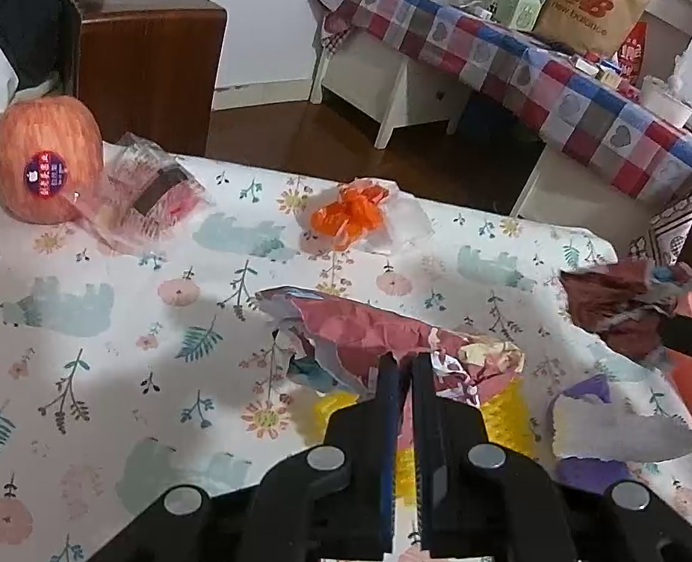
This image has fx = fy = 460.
(1) Distance of the purple-and-white scrap at pixel (604, 430) from the lens (mm)?
Solution: 186 millimetres
(2) Measure the straight-line distance from the crumpled pink wrapper at pixel (380, 333) to the table at pixel (36, 404). Report lengths in mm.
Solution: 164 millimetres
(3) What distance is the crumpled pink wrapper at pixel (380, 333) from the camera at (mm)?
Solution: 136 millimetres
(4) From the camera, how far is the surface at (572, 276) (mm)?
Solution: 222 millimetres
(5) How far away from the viewer does the surface at (104, 298) sit (mm)?
Solution: 226 millimetres
(6) Can you tell me which is farther away, the table at pixel (36, 404) or the apple at pixel (48, 161)?
Solution: The apple
(7) Which is nearest the camera out of the surface at (119, 190) and the surface at (222, 124)?
Solution: The surface at (119, 190)
(8) How far is the surface at (628, 114) from where the picture was taken (mm)?
Solution: 872 millimetres
